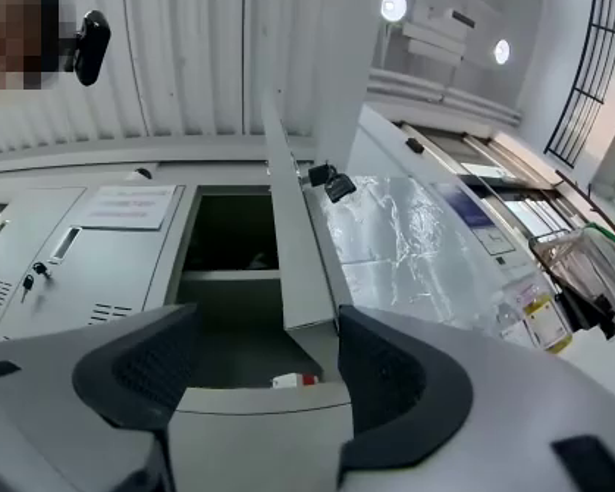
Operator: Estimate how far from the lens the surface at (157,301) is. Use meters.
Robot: about 0.296 m
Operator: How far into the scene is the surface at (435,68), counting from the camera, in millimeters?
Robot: about 3188 mm
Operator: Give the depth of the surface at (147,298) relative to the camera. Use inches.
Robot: about 11.6 in
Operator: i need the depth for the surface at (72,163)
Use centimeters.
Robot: about 100.3 cm
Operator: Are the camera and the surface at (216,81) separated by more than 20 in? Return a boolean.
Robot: true
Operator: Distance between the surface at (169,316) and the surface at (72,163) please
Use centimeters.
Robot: about 199.1 cm
